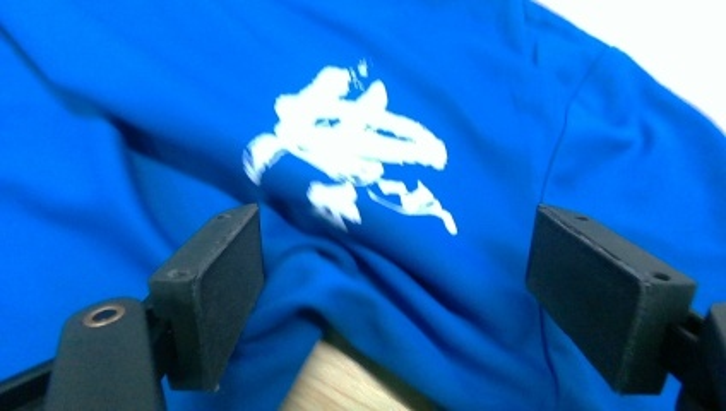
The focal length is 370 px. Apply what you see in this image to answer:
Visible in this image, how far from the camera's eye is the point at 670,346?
6.4cm

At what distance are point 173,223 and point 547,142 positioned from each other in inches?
5.16

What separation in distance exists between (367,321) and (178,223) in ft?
0.210

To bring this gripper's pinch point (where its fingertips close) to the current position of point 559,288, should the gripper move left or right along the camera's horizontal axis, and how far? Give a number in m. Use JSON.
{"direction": "right", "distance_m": 0.036}

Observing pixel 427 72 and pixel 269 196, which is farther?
pixel 427 72

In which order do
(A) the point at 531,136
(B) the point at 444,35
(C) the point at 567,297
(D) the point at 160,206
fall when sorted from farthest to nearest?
(B) the point at 444,35
(A) the point at 531,136
(D) the point at 160,206
(C) the point at 567,297

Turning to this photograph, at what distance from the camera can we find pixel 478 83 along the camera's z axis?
0.153 metres

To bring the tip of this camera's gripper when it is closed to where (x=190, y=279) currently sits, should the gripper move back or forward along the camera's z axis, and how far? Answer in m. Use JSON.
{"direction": "back", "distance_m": 0.049}

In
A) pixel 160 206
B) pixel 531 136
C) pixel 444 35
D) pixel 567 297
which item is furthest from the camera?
pixel 444 35

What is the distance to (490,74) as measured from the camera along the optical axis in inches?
6.17

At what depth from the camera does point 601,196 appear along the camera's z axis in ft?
0.432

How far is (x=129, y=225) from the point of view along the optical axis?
0.105m

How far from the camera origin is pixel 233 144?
0.394ft

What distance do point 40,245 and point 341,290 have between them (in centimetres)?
8.6

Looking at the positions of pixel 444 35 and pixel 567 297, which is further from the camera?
pixel 444 35

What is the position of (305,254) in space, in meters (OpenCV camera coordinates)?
(-0.017, 0.014, 0.109)

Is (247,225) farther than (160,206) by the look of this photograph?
No

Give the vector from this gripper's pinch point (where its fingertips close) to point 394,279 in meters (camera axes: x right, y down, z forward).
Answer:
(0.000, 0.015, -0.007)

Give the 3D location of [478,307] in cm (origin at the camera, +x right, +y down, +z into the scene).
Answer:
(3.1, 2.8, 10.0)

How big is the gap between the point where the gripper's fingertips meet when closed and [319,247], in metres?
0.023

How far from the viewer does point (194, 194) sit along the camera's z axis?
0.399 feet

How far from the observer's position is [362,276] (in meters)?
0.109

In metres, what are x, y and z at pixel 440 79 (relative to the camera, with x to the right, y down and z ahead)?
(0.032, -0.051, 0.151)

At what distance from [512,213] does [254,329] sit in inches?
3.41

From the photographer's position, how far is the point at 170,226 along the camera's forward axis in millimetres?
112

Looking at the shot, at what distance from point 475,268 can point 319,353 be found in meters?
0.050

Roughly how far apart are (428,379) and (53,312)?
0.323 feet
